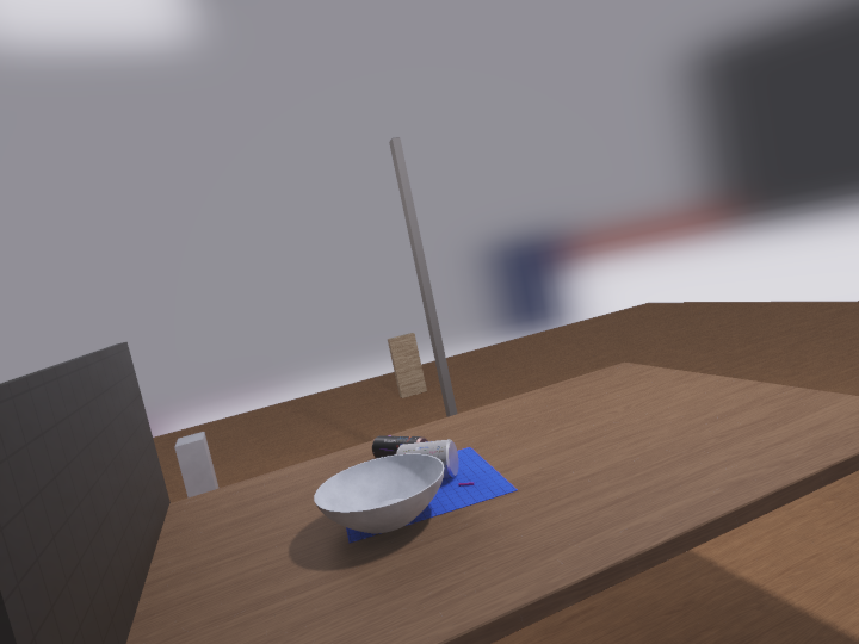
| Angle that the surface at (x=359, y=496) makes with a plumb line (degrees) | 48 |
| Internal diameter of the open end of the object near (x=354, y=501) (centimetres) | 22.5 |
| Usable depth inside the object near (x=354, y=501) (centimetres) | 6.4 |
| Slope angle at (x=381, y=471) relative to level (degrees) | 56 |
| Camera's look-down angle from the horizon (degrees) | 6 |
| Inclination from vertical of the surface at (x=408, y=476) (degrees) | 43 |
